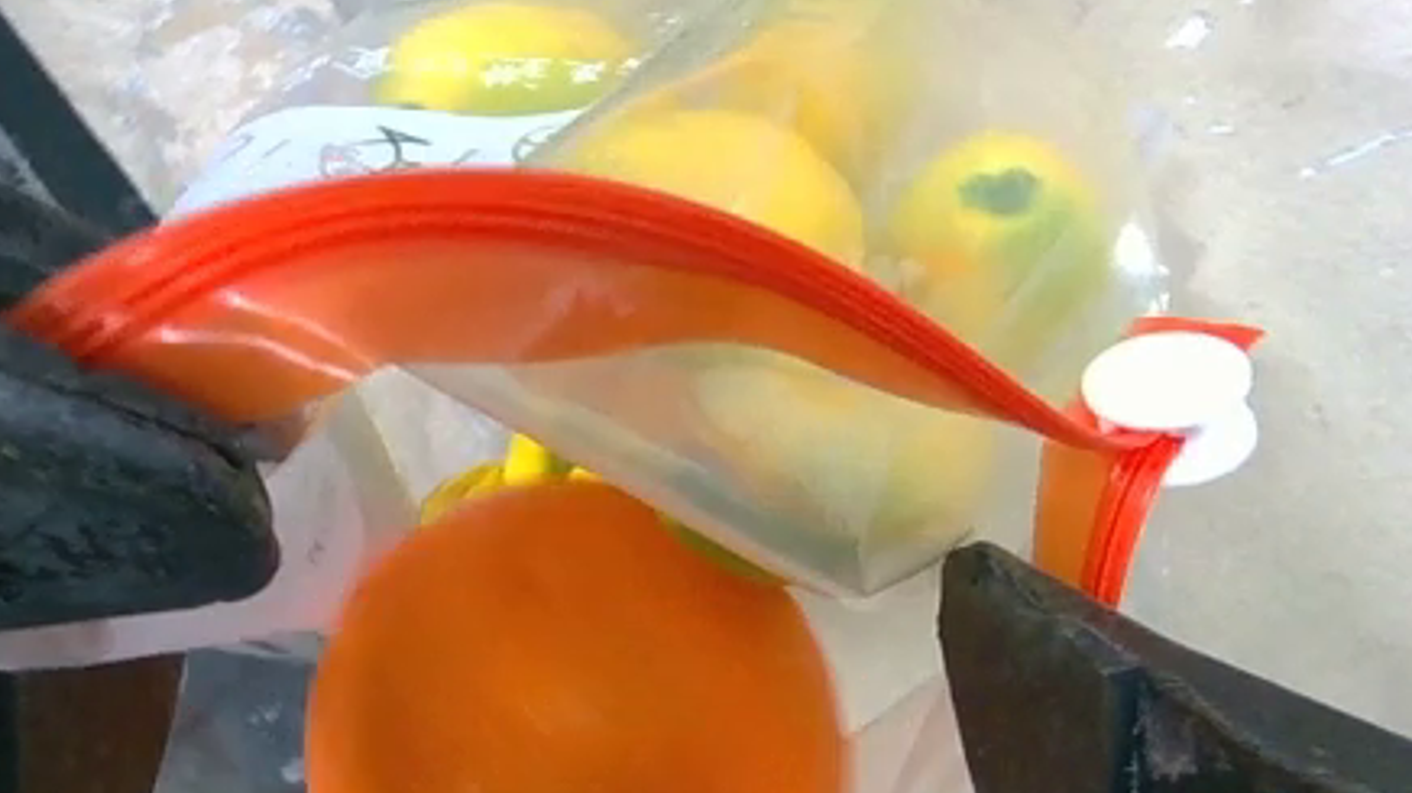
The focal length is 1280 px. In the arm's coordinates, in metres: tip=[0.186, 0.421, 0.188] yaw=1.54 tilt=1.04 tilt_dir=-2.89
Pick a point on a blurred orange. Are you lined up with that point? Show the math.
Blurred orange: pixel (574, 762)
Spot straight below the gripper: (562, 572)
Gap right in the image ≈ 0.004 m
Gap up in the image ≈ -0.021 m
Image right, in the arm's axes = (cos(yaw), sin(yaw)) = (cos(1.54), sin(1.54)) = (0.031, 1.000)
Image up, in the arm's axes = (-sin(yaw), cos(yaw)) = (-1.000, 0.031)
Move = gap right × image right + gap up × image up = 0.004 × (0.031, 1.000) + (-0.021) × (-1.000, 0.031) = (0.021, 0.003) m
New position = tip + move = (0.186, 0.421) + (0.021, 0.003) = (0.207, 0.424) m
Distance to move = √(0.021² + 0.003²) = 0.021 m
Lined up (within 0.02 m)? 0.021 ≥ 0.02, so no
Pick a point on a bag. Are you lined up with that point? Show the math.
Bag: pixel (552, 228)
Spot straight below the gripper: (562, 572)
Gap right in the image ≈ 0.033 m
Gap up in the image ≈ 0.021 m
Image right, in the arm's axes = (cos(yaw), sin(yaw)) = (cos(1.54), sin(1.54)) = (0.031, 1.000)
Image up, in the arm's axes = (-sin(yaw), cos(yaw)) = (-1.000, 0.031)
Move = gap right × image right + gap up × image up = 0.033 × (0.031, 1.000) + 0.021 × (-1.000, 0.031) = (-0.020, 0.034) m
New position = tip + move = (0.186, 0.421) + (-0.020, 0.034) = (0.166, 0.455) m
Distance to move = √((-0.020)² + 0.034²) = 0.039 m
Lined up (within 0.02 m)? 0.039 ≥ 0.02, so no
